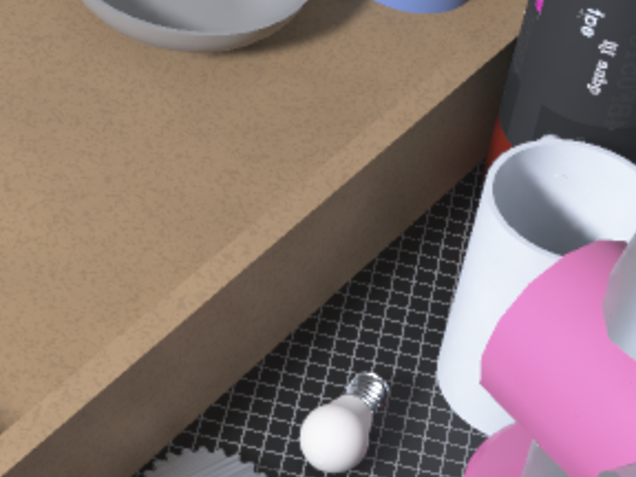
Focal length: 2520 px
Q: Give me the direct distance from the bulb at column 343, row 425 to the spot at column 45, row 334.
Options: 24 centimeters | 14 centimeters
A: 14 centimeters
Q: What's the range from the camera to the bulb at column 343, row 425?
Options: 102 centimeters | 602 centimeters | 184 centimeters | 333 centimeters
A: 102 centimeters
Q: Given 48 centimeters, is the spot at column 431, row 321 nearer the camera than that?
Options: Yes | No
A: No
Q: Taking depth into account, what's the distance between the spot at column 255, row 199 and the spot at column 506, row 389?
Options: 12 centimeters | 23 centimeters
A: 23 centimeters
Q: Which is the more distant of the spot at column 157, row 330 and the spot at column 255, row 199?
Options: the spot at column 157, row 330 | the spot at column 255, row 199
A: the spot at column 255, row 199
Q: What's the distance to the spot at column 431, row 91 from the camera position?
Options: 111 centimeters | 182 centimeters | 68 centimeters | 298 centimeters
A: 111 centimeters
